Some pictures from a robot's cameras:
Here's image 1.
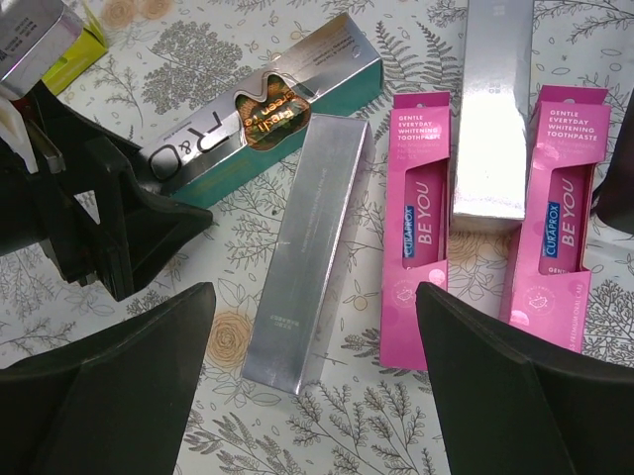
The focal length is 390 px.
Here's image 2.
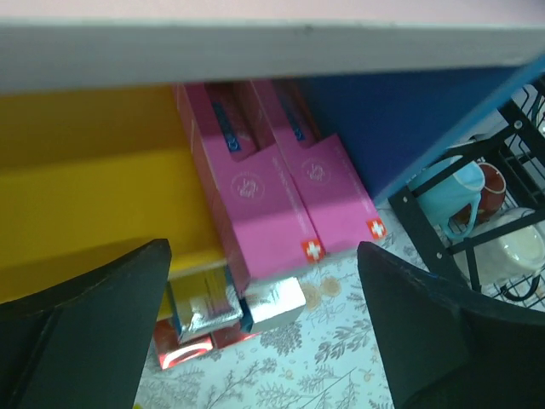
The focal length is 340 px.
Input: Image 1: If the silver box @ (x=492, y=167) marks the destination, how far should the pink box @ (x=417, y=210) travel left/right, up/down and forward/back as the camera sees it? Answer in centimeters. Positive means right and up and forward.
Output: (3.6, 2.2, -2.1)
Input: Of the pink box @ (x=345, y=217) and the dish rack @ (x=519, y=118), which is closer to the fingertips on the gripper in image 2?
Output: pink box
